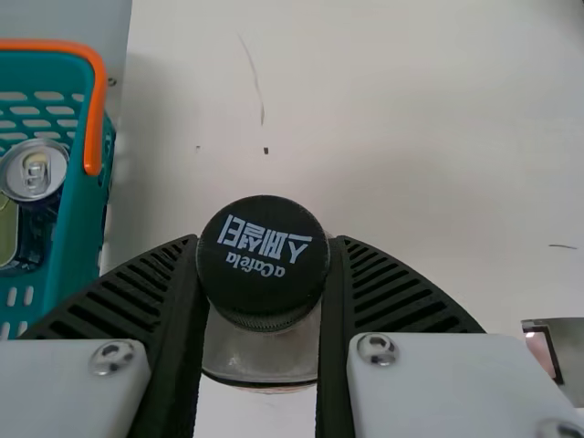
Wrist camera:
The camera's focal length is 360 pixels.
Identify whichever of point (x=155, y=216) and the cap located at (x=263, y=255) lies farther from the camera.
point (x=155, y=216)
